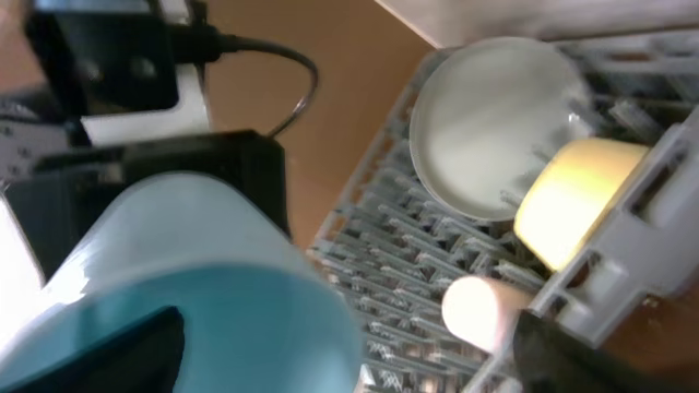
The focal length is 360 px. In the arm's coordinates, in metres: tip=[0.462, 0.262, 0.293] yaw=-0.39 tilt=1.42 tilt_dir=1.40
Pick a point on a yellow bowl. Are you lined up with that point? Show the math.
Yellow bowl: pixel (569, 200)
Spot straight below the gripper: below the picture
Error right in the picture: about 0.029 m
Error up in the picture: about 0.143 m
Picture right, in the arm's axes = (cos(yaw), sin(yaw)) = (cos(-0.39), sin(-0.39)) = (0.925, -0.380)
Picture up, in the arm's axes = (-sin(yaw), cos(yaw)) = (0.380, 0.925)
Move = error right * picture right + error up * picture up = 0.029 * (0.925, -0.380) + 0.143 * (0.380, 0.925) = (0.081, 0.121) m
Goal = tip + move = (0.462, 0.262) + (0.081, 0.121) = (0.543, 0.383) m
Length of the move = sqrt(0.081^2 + 0.121^2) = 0.146 m
Lined up (within 0.02 m)? 0.146 >= 0.02, so no
